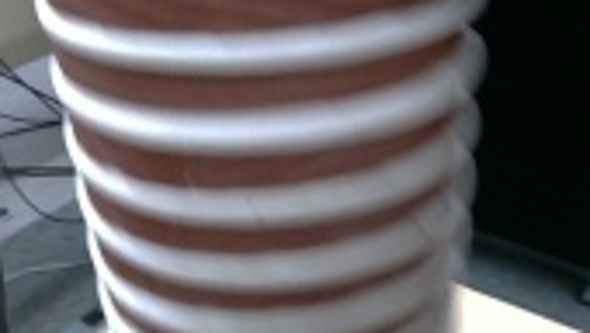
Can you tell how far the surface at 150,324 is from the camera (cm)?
The camera is 15.0 cm from the surface at 150,324.

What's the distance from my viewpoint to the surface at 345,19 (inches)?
It's about 4.6 in away.

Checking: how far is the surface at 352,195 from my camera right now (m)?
Depth: 0.129 m.

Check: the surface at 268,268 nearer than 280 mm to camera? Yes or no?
Yes.

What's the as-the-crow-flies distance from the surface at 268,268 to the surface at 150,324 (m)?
Close to 0.032 m.

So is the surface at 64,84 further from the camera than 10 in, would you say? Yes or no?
No.

